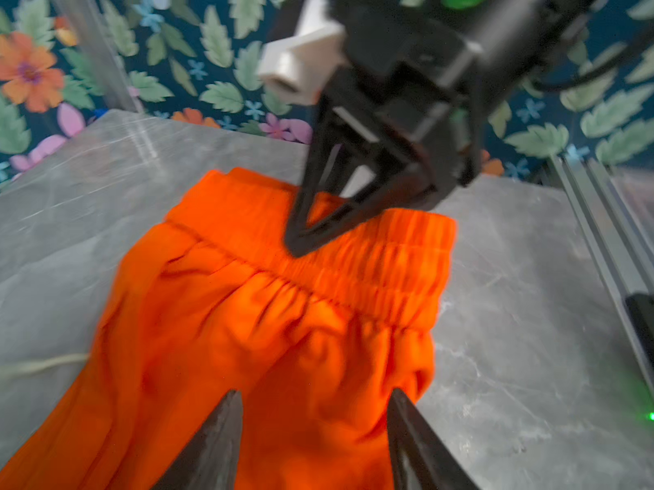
[request] how far is the whitish drawstring near (36,366) in front of gripper along the direction its pointing
a. 0.102 m
b. 0.201 m
[reply] a
[request] How much does the wrist need to advance for the fingertips to be even with the orange fabric near (278,323)?
a. 0.053 m
b. 0.108 m
[reply] a
[request] How far to the left or right of where the gripper is pointing is the whitish drawstring near (36,366)?
a. right by 0.228 m
b. left by 0.228 m
[reply] b
[request] Find the left/right offset of the orange fabric near (278,323) relative to the tips of the gripper. I need it in m.
[reply] Left by 0.018 m
